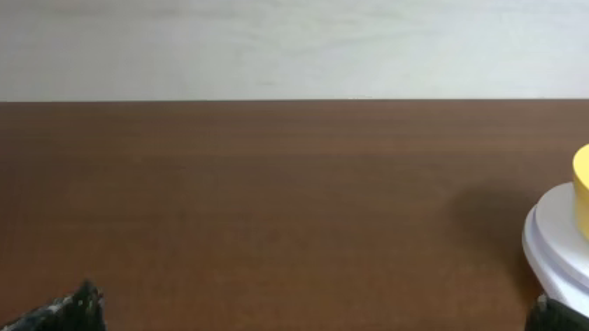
Range to pixel (157, 122)? Answer in centimeters.
=> 58.1 centimeters
Range to pixel (473, 238)? Answer in centimeters.
=> 37.2 centimeters
Range to pixel (487, 55)? Answer in centimeters.
=> 58.8 centimeters
Range to pixel (416, 292)? Answer in centimeters.
=> 32.4 centimeters
Range to pixel (206, 245)? Answer in centimeters.
=> 37.8 centimeters
Range to pixel (521, 313)? Answer in centimeters.
=> 30.3 centimeters
Would pixel (477, 300) be more than 16 centimeters from the camera in this shot?
=> yes
